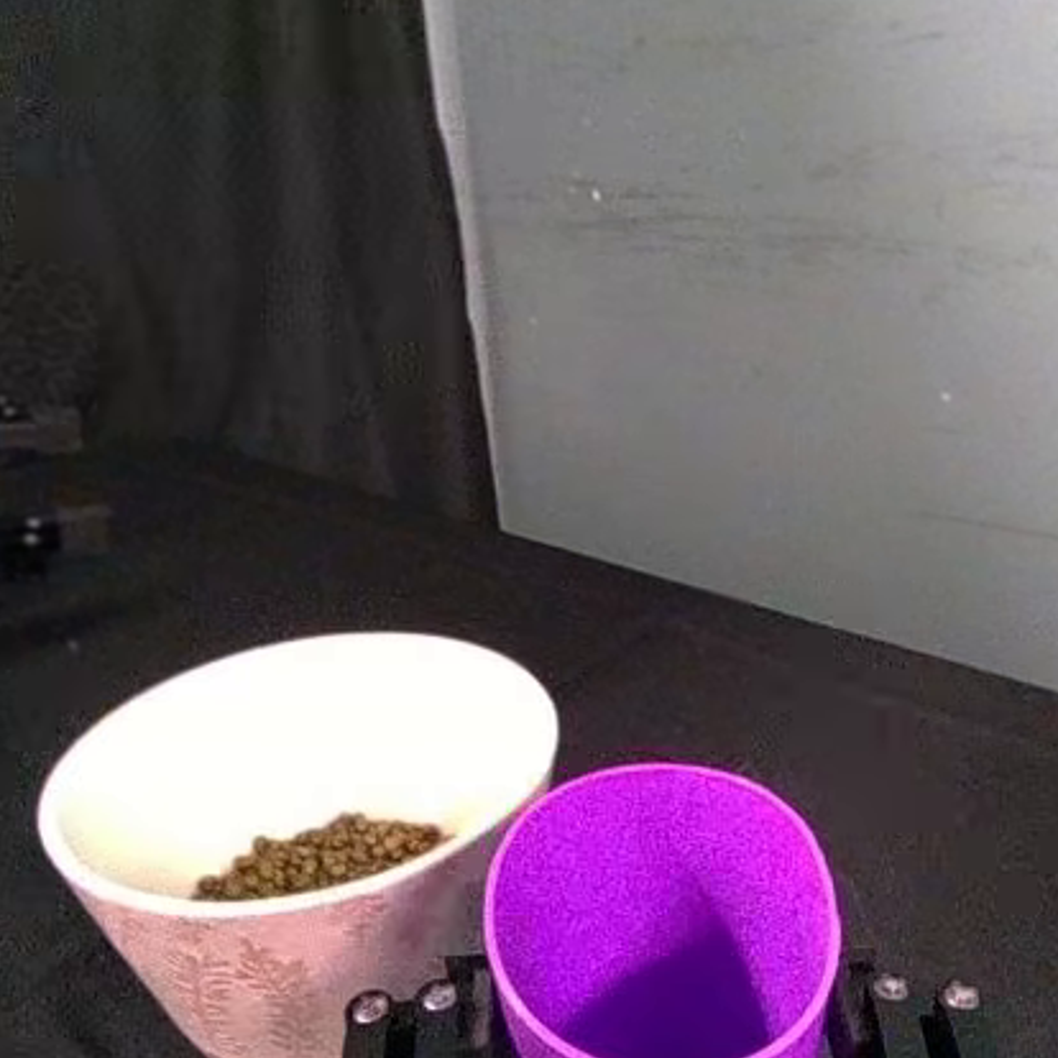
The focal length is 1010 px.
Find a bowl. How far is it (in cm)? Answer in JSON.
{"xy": [292, 793], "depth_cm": 33.0}
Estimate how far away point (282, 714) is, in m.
0.324
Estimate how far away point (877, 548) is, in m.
0.781
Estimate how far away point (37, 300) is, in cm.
80.6
